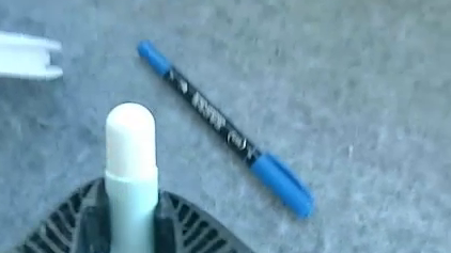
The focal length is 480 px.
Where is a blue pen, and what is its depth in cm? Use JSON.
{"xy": [223, 127], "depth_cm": 28.1}
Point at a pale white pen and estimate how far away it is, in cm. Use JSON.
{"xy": [129, 173], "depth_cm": 12.1}
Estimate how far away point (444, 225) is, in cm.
27.0
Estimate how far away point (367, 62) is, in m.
0.303
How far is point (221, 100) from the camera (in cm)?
29.6
